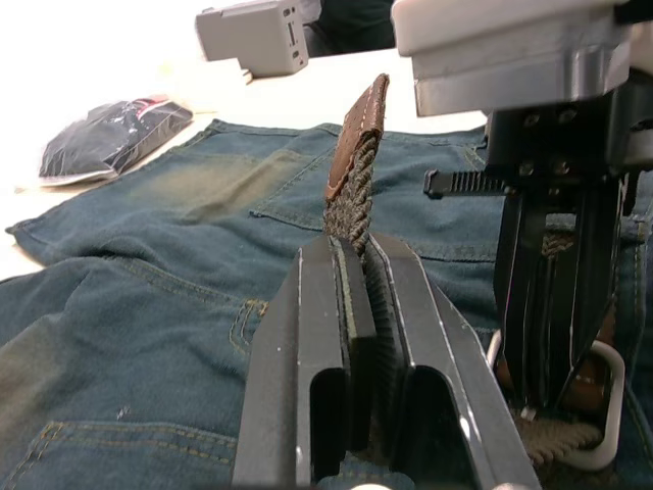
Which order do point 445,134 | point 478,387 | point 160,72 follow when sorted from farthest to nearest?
point 160,72 > point 445,134 > point 478,387

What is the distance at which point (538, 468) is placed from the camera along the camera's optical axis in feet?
0.428

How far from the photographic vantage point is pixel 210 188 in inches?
15.81

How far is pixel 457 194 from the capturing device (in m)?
0.188

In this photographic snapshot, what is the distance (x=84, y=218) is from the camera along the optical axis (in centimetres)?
38.5

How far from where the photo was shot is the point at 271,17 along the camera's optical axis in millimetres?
694

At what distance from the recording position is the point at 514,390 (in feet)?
0.463

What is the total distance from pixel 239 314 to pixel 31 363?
11.6 centimetres

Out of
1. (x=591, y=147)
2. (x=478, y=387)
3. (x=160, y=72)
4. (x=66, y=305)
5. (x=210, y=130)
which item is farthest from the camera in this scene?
(x=160, y=72)

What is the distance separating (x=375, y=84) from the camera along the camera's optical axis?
0.111 meters

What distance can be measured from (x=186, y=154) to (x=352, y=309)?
1.572ft

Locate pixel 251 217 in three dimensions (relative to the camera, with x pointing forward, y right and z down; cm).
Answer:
(33.3, -6.2, -2.0)

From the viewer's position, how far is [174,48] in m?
0.714

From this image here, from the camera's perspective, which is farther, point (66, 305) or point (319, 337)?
point (66, 305)

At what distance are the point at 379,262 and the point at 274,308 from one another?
0.022 m

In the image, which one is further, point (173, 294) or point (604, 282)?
point (173, 294)

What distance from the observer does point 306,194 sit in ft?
1.137

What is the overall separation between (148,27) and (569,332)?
2.499ft

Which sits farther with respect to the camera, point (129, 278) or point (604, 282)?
point (129, 278)

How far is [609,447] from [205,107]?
65.3 centimetres

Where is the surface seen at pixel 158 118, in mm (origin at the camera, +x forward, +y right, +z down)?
(561, -235, -174)

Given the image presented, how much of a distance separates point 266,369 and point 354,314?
1.6 cm

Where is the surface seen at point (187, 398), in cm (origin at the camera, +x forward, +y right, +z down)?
(19.7, -6.9, 7.7)
